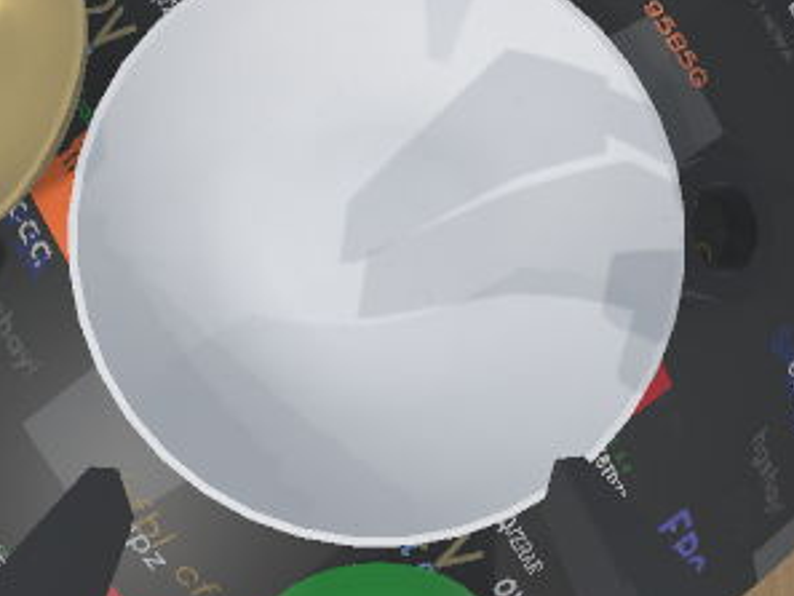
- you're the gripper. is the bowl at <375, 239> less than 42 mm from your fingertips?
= Nope
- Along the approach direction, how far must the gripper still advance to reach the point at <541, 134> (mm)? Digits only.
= 83
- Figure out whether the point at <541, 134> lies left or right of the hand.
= right
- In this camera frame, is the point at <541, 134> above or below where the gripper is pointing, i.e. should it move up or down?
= up
